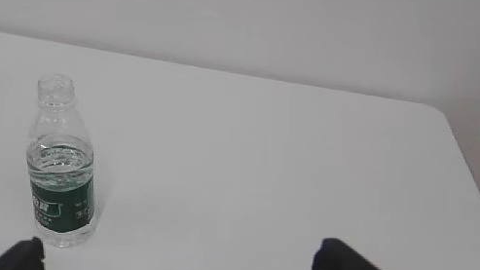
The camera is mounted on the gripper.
> Determine whether the bottle is wider than 1 inch.
1: No
2: Yes
2: Yes
